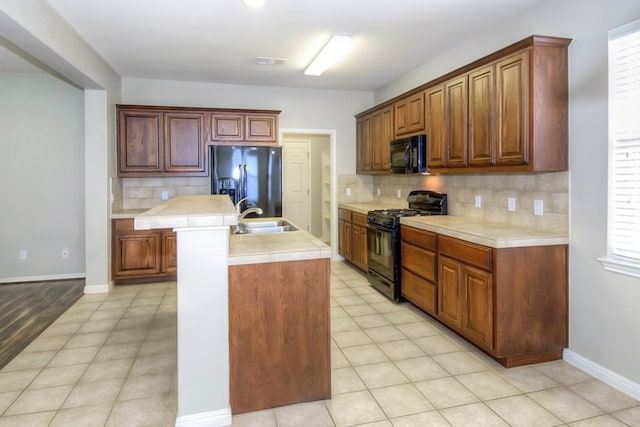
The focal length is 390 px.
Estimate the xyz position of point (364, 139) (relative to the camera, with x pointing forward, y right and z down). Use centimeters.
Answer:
(572, 65, -109)

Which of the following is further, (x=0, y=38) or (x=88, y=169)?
(x=88, y=169)

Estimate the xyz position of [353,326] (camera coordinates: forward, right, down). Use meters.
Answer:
(3.47, 0.30, 1.01)

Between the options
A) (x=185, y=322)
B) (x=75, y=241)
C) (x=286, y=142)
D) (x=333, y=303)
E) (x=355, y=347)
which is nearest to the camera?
(x=185, y=322)

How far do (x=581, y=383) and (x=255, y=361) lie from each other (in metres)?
2.06

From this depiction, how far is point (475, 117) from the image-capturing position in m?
3.23

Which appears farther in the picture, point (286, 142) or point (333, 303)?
point (286, 142)

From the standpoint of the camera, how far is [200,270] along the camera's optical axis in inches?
79.2

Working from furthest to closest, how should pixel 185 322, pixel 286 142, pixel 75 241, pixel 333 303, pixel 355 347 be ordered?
pixel 286 142
pixel 75 241
pixel 333 303
pixel 355 347
pixel 185 322

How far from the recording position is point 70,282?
16.3 feet

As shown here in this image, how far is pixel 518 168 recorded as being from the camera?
281 cm

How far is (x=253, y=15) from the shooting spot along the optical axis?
10.6 feet

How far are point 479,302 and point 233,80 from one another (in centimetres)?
420

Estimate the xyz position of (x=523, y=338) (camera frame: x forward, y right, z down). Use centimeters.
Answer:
(268, 140, 86)

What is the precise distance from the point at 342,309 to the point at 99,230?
9.65 feet

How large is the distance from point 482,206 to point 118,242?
4111mm

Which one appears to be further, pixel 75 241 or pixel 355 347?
pixel 75 241

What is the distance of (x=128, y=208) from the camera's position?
207 inches

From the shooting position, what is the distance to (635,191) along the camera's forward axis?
2307 millimetres

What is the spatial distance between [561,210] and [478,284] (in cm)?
78

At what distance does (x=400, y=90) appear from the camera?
524 cm

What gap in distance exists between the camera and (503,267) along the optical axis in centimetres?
262

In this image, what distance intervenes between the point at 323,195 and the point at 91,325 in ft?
14.8
